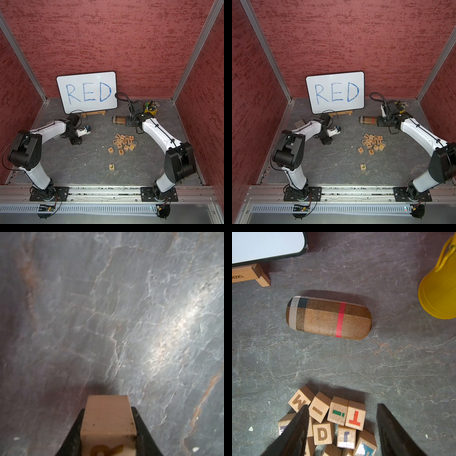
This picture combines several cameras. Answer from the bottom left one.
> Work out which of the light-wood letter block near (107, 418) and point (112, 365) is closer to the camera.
light-wood letter block near (107, 418)
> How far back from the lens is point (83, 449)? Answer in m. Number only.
0.070
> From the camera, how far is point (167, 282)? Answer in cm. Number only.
9.3
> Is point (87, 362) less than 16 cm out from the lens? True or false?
true
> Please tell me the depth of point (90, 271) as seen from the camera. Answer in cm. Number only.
8.8
